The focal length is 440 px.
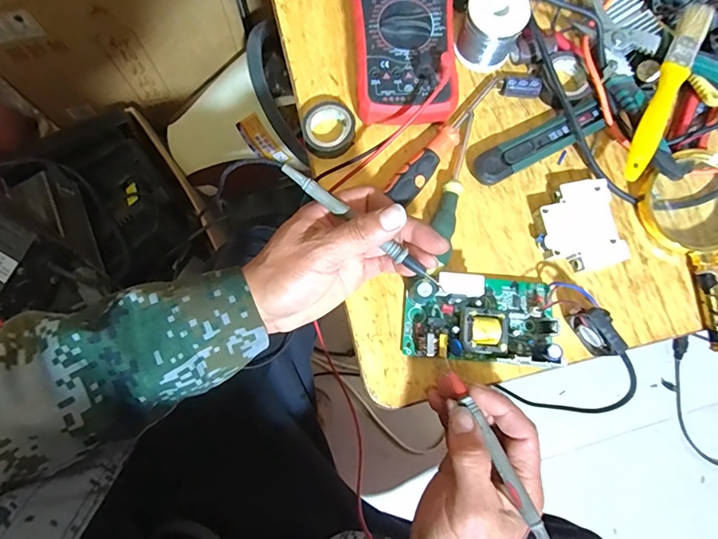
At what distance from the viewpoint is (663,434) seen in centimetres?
88.7

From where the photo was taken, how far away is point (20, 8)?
59.4 cm

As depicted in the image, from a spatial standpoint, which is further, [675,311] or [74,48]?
[74,48]

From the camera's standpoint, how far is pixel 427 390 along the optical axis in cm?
36.3

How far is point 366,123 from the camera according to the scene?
398 millimetres

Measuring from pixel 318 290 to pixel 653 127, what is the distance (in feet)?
1.012

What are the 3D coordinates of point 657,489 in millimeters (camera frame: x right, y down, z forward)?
(587, 433, 877)

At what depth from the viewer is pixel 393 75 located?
1.243ft

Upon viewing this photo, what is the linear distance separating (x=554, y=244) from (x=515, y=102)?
14.2 cm

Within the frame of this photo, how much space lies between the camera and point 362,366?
36.9cm

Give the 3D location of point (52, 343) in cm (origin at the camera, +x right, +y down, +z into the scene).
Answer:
(-19.5, 4.7, 28.2)

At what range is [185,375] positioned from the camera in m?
0.309

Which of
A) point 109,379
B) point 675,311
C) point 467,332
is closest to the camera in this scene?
point 109,379

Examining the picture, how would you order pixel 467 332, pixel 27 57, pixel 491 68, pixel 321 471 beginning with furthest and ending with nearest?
pixel 27 57
pixel 321 471
pixel 491 68
pixel 467 332

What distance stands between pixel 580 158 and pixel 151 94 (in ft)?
2.452

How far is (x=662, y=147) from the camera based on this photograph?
0.379m

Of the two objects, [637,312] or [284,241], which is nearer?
[284,241]

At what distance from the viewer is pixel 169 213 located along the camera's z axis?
0.731 m

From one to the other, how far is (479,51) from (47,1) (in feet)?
1.911

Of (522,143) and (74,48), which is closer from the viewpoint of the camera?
(522,143)

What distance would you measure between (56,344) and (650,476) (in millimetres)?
1038

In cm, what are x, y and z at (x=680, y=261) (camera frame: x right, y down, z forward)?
(28.6, -0.7, 39.6)

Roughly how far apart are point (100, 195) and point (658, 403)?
1108mm
